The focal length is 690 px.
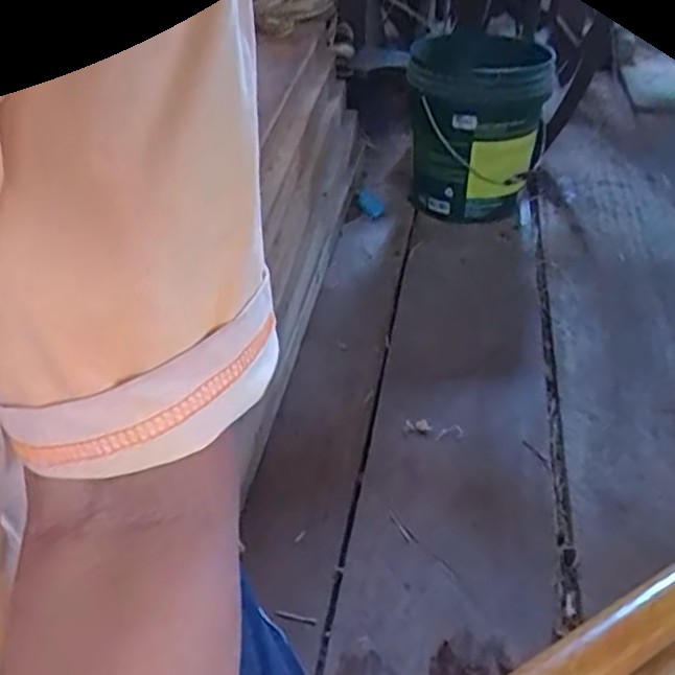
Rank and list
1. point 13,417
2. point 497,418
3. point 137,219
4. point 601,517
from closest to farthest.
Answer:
point 137,219, point 13,417, point 601,517, point 497,418

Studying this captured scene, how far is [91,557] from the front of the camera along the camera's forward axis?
0.22 meters

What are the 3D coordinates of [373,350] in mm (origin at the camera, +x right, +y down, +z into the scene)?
(63, 23, 1197)

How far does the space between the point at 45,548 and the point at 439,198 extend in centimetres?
138.6

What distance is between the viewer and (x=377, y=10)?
191.9 centimetres

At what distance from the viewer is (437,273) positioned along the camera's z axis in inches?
57.01

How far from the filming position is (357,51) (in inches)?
69.96

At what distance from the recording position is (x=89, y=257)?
0.20 meters

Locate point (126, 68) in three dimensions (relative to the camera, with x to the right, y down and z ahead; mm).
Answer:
(-58, -74, 188)

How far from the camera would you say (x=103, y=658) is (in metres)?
0.20

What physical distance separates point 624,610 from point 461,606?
514 mm

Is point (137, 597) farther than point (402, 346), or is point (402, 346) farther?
point (402, 346)

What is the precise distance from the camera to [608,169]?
1831mm

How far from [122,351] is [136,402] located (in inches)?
0.66

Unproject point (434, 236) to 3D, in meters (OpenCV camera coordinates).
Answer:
(0.214, -0.223, 1.519)

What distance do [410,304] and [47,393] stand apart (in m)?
1.22

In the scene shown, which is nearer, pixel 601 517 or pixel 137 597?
pixel 137 597

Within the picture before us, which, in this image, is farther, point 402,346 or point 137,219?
point 402,346

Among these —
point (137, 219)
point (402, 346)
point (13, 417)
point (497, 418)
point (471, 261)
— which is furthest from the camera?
point (471, 261)

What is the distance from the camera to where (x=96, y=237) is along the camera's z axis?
0.20 m

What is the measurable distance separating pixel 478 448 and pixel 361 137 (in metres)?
0.97

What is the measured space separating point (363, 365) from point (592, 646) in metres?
0.89

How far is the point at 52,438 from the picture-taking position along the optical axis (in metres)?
0.22
